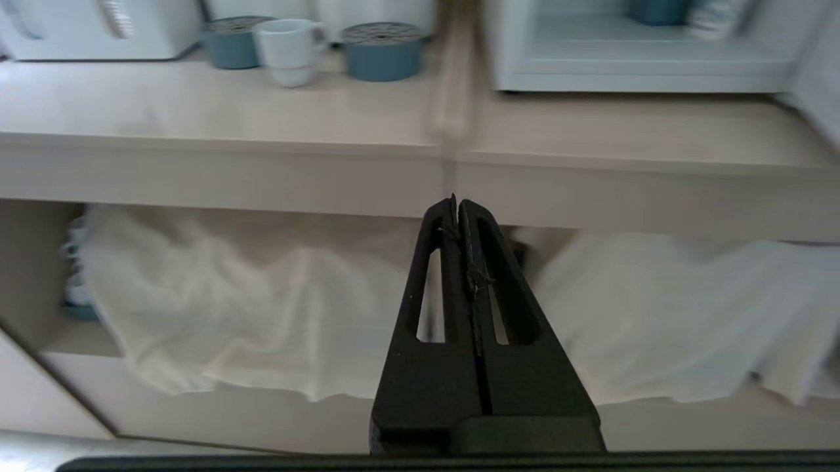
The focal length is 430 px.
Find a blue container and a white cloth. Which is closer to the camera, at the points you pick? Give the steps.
Blue container: pixel (383, 44), depth ≈ 56.1 cm
White cloth: pixel (246, 297), depth ≈ 77.6 cm
Depths: 56.1 < 77.6
Answer: blue container
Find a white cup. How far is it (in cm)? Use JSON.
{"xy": [290, 50], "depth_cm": 54.4}
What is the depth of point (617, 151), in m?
0.442
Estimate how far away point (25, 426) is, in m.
1.052
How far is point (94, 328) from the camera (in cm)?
87.5
